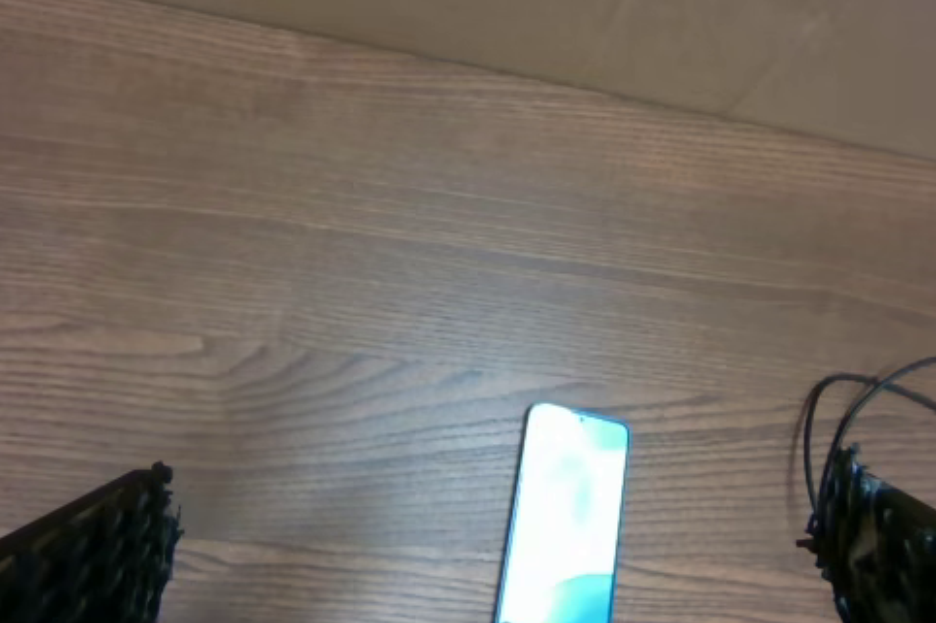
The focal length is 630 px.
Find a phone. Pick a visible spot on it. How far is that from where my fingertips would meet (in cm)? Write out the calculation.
Where the fingertips would meet: at (473, 507), depth: about 9.5 cm
Phone: at (558, 587), depth: about 40.7 cm
Forward = object depth - fingertip depth = 40.7 - 9.5 = 31.2 cm
Right of the fingertips: about 5.2 cm
Down from the fingertips: about 16.2 cm
Straight-line distance = sqrt(forward^2 + right^2 + down^2) = sqrt(31.2^2 + 5.2^2 + 16.2^2) = 35.5 cm
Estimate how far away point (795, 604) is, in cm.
44.5
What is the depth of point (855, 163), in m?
0.591
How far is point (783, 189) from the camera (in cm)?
56.2
